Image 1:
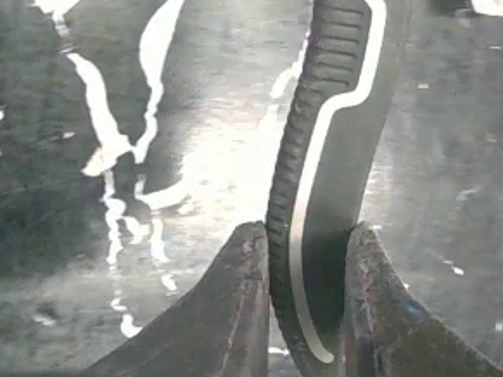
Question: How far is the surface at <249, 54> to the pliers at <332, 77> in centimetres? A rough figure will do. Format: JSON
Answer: {"value_cm": 8}

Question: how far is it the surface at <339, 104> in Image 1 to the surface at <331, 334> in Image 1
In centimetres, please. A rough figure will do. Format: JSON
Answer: {"value_cm": 4}

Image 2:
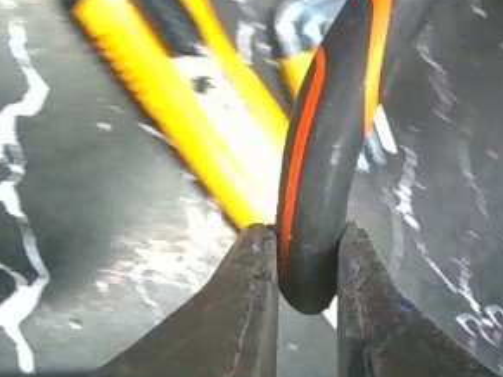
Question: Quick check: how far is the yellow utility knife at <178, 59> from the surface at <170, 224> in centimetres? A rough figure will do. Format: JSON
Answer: {"value_cm": 5}

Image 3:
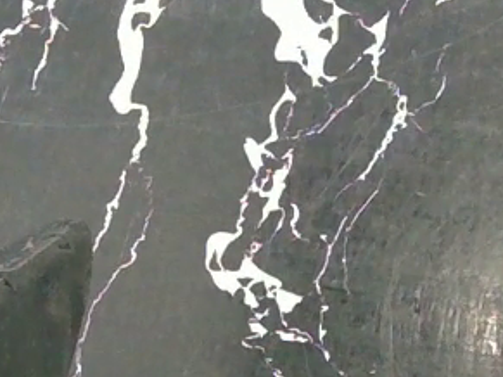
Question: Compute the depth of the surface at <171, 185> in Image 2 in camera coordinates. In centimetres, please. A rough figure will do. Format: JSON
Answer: {"value_cm": 22}

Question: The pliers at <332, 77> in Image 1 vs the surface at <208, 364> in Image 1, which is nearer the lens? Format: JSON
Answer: {"value": "surface at <208, 364> in Image 1"}

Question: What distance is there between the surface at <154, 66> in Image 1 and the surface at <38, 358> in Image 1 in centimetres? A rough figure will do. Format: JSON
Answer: {"value_cm": 9}

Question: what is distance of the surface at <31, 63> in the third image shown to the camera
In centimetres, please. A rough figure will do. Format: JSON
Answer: {"value_cm": 24}

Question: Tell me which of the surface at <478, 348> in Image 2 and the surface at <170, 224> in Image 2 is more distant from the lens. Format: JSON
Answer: {"value": "surface at <478, 348> in Image 2"}

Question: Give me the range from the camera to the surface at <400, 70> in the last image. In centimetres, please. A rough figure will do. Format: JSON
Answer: {"value_cm": 21}

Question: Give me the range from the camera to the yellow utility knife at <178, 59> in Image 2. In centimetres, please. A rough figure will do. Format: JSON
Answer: {"value_cm": 20}

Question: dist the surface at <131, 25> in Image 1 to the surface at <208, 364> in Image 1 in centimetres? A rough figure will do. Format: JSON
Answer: {"value_cm": 13}

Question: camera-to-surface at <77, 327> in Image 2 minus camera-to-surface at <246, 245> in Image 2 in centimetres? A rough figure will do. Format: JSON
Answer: {"value_cm": 9}

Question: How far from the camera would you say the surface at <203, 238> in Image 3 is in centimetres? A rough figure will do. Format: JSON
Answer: {"value_cm": 21}

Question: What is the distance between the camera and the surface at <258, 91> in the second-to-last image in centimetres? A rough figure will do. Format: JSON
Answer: {"value_cm": 22}

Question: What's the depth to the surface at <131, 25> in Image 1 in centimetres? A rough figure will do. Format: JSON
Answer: {"value_cm": 19}

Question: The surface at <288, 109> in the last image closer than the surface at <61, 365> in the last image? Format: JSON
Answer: {"value": false}

